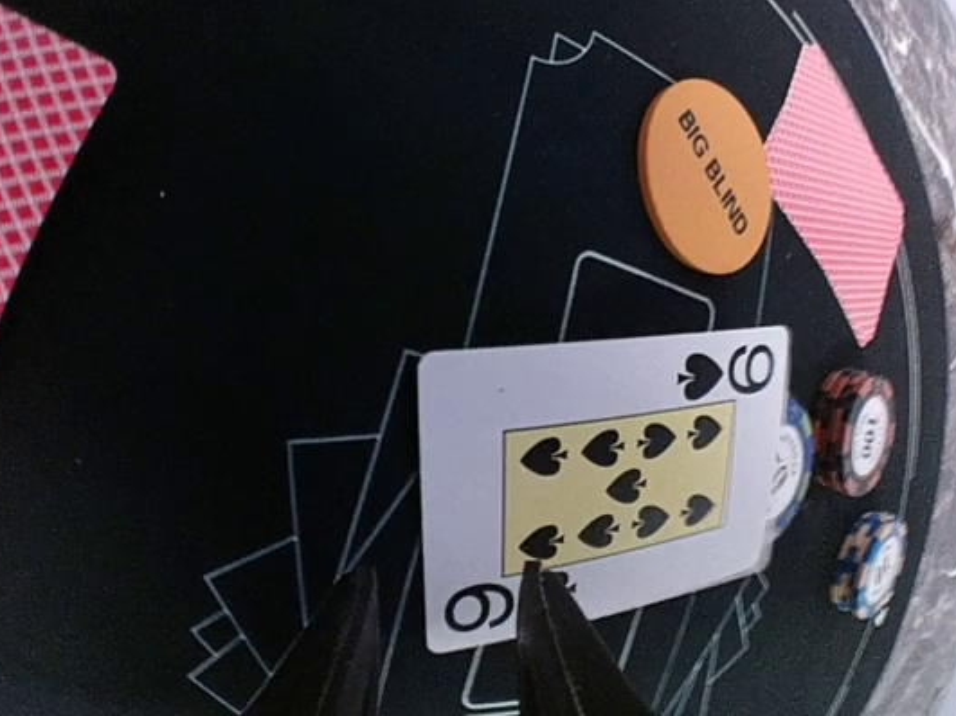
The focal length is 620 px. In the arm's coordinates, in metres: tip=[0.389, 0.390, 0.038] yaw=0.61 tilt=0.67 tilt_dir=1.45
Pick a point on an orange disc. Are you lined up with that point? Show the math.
Orange disc: pixel (704, 177)
Where the gripper would land if lowered straight down: (408, 564)
Gap right in the image ≈ 0.075 m
Gap up in the image ≈ 0.079 m
Image right, in the arm's axes = (cos(yaw), sin(yaw)) = (cos(0.61), sin(0.61)) = (0.820, 0.573)
Image up, in the arm's axes = (-sin(yaw), cos(yaw)) = (-0.573, 0.820)
Move = gap right × image right + gap up × image up = 0.075 × (0.820, 0.573) + 0.079 × (-0.573, 0.820) = (0.016, 0.108) m
Goal = tip + move = (0.389, 0.390) + (0.016, 0.108) = (0.405, 0.498) m
Distance to move = √(0.016² + 0.108²) = 0.109 m
Lined up (within 0.02 m)? 0.109 ≥ 0.02, so no
